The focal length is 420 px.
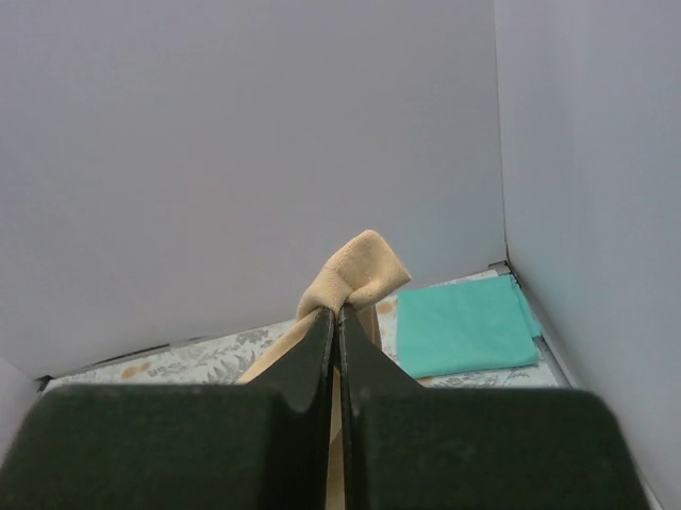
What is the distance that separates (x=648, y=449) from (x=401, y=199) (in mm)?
531

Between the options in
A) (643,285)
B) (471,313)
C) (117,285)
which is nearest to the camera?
(643,285)

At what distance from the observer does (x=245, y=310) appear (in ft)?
3.158

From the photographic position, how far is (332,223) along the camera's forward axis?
0.832 m

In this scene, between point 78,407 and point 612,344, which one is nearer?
point 78,407

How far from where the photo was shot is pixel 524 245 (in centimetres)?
77.6

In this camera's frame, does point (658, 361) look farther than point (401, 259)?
No

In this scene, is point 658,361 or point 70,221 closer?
point 658,361

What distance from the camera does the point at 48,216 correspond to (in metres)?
0.792

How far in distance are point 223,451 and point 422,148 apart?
76.1 centimetres

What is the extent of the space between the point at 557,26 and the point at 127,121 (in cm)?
64.3

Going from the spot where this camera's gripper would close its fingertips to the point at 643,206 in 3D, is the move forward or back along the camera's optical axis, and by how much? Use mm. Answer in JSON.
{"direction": "forward", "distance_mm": 250}

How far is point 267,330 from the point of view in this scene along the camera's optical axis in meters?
0.946

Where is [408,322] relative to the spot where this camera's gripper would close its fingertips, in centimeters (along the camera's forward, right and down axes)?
(66.6, 13.2, 10.3)

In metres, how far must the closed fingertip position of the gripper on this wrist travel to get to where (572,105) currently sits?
0.461

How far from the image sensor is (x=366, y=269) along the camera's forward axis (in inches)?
5.67

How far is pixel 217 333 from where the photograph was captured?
100.2cm

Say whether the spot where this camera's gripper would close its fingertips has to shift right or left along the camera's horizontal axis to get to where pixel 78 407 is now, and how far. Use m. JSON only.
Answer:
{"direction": "left", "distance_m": 0.020}

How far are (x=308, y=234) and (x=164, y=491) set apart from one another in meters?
0.821

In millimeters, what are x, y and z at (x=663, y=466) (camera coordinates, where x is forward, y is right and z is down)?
(499, 388, 250)

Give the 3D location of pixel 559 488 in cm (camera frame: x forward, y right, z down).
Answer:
(2.8, 1.5, 1.6)

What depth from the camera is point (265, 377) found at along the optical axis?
83 millimetres

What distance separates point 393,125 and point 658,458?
0.597 meters

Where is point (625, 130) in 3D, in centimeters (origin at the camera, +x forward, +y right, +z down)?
(39.4, 27.1, -12.4)

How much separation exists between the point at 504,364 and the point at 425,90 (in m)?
0.475

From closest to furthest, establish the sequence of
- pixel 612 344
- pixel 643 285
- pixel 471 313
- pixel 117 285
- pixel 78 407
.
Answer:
pixel 78 407 < pixel 643 285 < pixel 612 344 < pixel 471 313 < pixel 117 285

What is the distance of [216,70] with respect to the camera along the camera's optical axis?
0.652 meters
